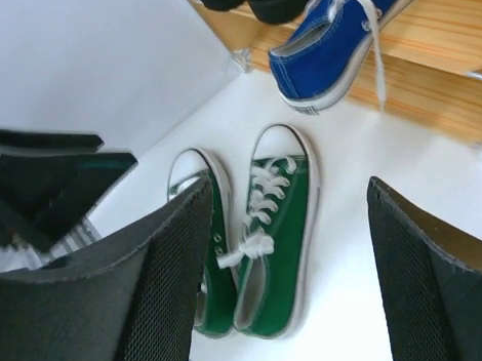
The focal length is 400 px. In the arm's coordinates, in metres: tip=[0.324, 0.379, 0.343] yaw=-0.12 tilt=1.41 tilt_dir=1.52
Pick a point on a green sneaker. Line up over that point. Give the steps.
Green sneaker: pixel (269, 256)
Where the gripper would land: (415, 299)
Offset right in the image ≈ -0.140 m
Offset up in the image ≈ 0.045 m
Image right, in the arm's axes = (cos(yaw), sin(yaw)) = (cos(-0.12), sin(-0.12)) = (0.993, -0.120)
Image up, in the arm's axes = (-sin(yaw), cos(yaw)) = (0.120, 0.993)
Move = offset right * image right + offset up * image up = -0.140 * (0.993, -0.120) + 0.045 * (0.120, 0.993) = (-0.134, 0.061) m
Goal = tip + move = (0.324, 0.379) + (-0.134, 0.061) = (0.190, 0.440) m
Distance to move = sqrt((-0.134)^2 + 0.061^2) = 0.147 m
Lined up already (within 0.02 m)? 0.147 >= 0.02, so no
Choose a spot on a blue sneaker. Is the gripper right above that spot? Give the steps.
Blue sneaker: pixel (314, 68)
Where the gripper would land: (415, 299)
Offset right in the image ≈ -0.029 m
Offset up in the image ≈ 0.155 m
Image right, in the arm's axes = (cos(yaw), sin(yaw)) = (cos(-0.12), sin(-0.12)) = (0.993, -0.120)
Image up, in the arm's axes = (-sin(yaw), cos(yaw)) = (0.120, 0.993)
Move = offset right * image right + offset up * image up = -0.029 * (0.993, -0.120) + 0.155 * (0.120, 0.993) = (-0.010, 0.157) m
Goal = tip + move = (0.324, 0.379) + (-0.010, 0.157) = (0.314, 0.536) m
Distance to move = sqrt((-0.010)^2 + 0.157^2) = 0.157 m
Lined up (within 0.02 m)? 0.157 >= 0.02, so no
